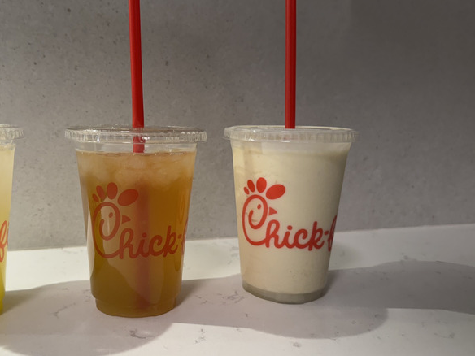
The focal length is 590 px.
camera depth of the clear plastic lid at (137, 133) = 407 millimeters
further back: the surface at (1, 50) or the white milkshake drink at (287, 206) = the surface at (1, 50)
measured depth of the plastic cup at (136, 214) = 415 millimeters
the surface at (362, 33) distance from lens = 602 millimeters
